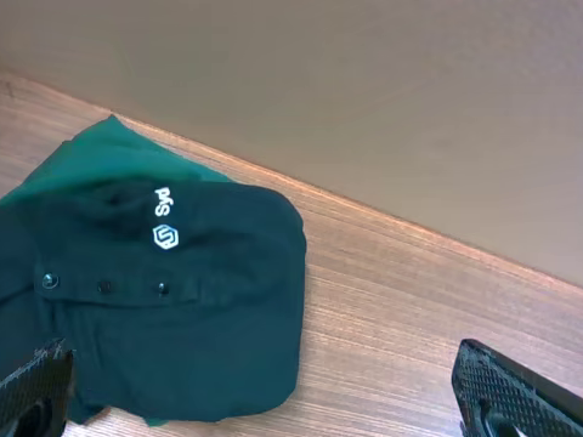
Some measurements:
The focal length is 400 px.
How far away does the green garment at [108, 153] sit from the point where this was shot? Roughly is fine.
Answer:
38 cm
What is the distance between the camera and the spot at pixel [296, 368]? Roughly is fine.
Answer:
33 cm
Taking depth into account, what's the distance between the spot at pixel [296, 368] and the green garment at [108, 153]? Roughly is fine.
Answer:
27 cm
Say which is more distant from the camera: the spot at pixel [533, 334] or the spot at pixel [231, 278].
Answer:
the spot at pixel [533, 334]
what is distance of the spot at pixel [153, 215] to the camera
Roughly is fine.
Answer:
32 cm
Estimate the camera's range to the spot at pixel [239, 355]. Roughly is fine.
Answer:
31 cm
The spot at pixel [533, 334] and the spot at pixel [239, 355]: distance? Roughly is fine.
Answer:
38 cm
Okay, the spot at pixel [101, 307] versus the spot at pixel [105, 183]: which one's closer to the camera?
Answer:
the spot at pixel [101, 307]
